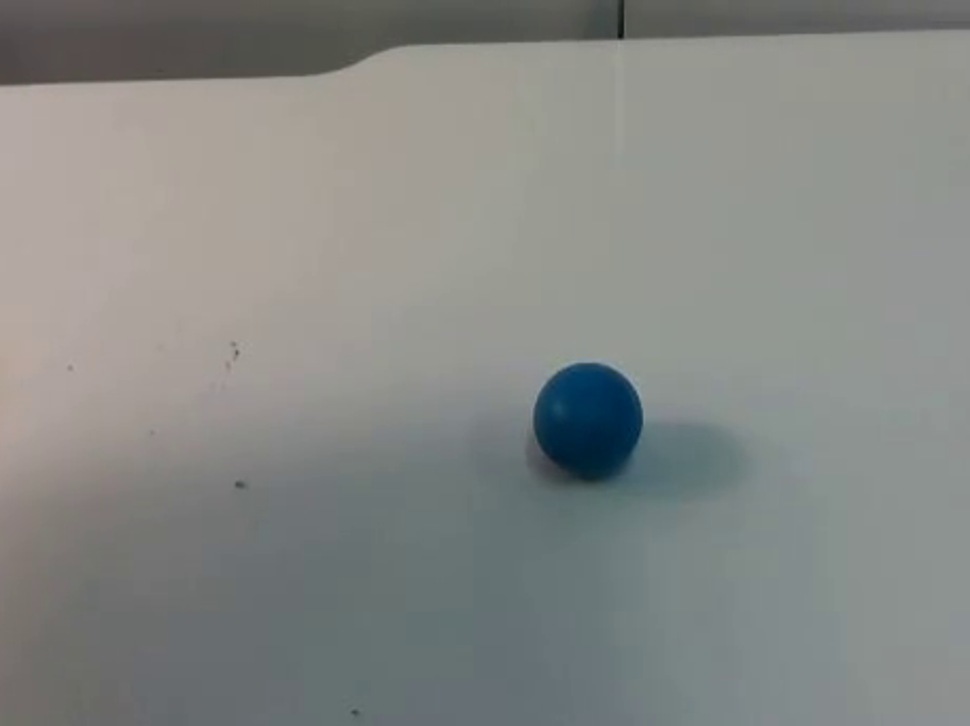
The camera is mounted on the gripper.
Prompt: Looking at the picture, what's the actual width of the blue ball in mm?
Response: 40 millimeters

Prompt: Tell me the distance from the viewpoint to the blue ball. Give it in mm.
Response: 466 millimeters

